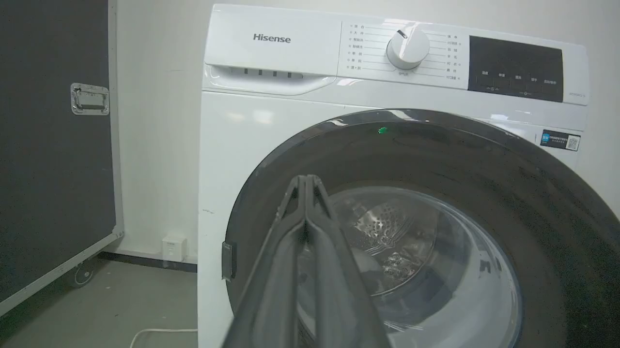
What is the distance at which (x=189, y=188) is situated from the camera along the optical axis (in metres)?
0.974

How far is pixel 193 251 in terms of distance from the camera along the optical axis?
1028 millimetres

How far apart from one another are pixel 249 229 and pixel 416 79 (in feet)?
1.088

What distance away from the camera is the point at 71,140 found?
73.8 centimetres

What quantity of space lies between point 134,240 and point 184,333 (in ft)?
1.714

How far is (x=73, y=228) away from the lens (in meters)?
0.779

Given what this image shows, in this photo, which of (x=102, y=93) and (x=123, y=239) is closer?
(x=102, y=93)

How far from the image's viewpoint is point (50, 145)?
0.671 metres

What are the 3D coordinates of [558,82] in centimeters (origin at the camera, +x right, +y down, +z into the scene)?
(37.7, -13.3, 33.4)

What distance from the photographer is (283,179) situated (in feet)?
1.102

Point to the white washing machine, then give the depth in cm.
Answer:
[271, 38], 33.2 cm

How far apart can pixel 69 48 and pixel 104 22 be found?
0.183 meters

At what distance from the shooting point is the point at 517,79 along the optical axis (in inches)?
13.21

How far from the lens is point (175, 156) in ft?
3.117

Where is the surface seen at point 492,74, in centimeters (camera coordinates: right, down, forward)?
(27.1, -14.0, 33.6)

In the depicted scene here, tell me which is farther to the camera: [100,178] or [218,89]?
[100,178]

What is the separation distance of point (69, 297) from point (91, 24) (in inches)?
38.69

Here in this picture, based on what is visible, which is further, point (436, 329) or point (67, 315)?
point (67, 315)

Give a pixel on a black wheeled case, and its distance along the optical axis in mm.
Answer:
[53,144], 681 mm
